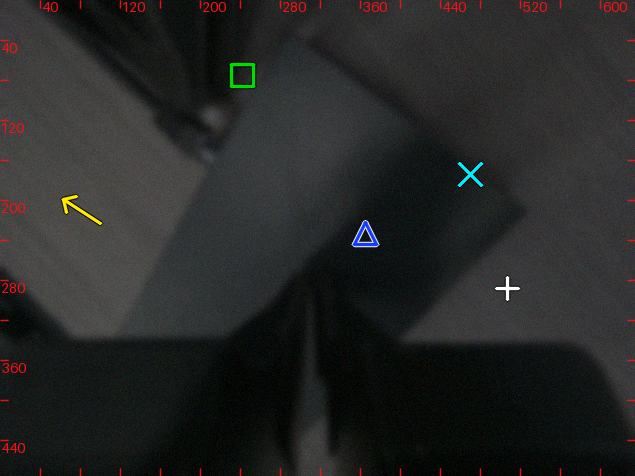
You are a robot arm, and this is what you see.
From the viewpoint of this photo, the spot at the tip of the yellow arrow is 0.197 m away.
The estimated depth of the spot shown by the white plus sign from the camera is 0.162 m.
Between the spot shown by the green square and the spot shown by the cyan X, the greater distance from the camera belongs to the spot shown by the green square.
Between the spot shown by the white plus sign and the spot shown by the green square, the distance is 0.140 m.
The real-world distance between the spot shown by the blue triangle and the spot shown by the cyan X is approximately 0.041 m.
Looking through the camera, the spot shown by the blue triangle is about 0.142 m away.
